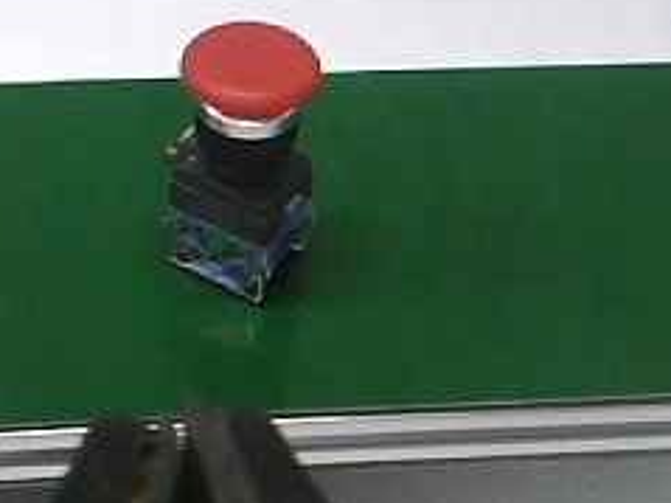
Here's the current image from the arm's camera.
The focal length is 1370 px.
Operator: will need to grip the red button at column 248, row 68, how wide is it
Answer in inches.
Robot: Approx. 1.4 inches
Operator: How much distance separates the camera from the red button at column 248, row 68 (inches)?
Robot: Approx. 14.1 inches
